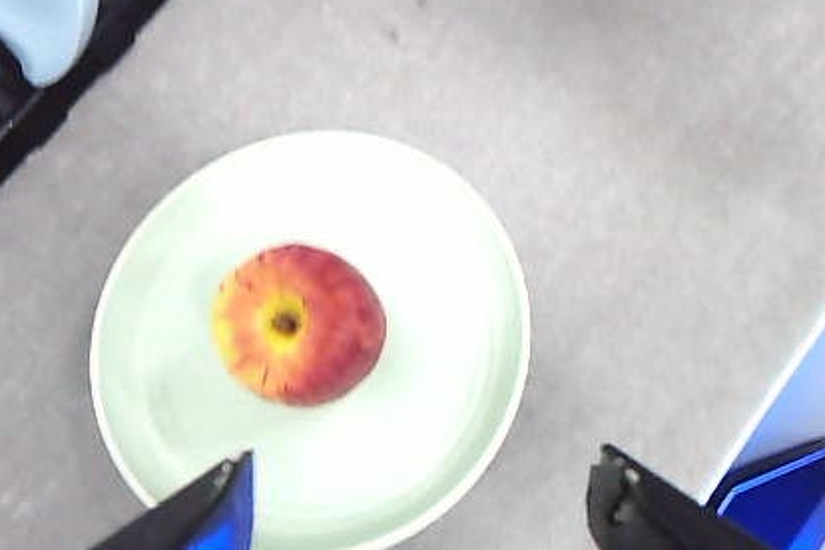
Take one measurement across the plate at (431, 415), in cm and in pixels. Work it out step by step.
Real span: about 20.2 cm
Opposite edges: (128, 241), (499, 447)
Apparent span = sqrt((499 - 128)^2 + (447 - 241)^2) = 424 px
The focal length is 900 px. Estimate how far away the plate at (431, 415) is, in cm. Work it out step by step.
Depth = focal length * real span / apparent span = 900 * 20.2 / 424 = 42.9 cm
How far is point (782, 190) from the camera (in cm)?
42.9
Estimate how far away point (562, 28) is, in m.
0.47
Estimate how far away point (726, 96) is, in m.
0.45
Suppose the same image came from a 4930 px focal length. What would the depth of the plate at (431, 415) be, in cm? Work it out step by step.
Depth = focal length * real span / apparent span = 4930 * 20.2 / 424 = 234.9 cm
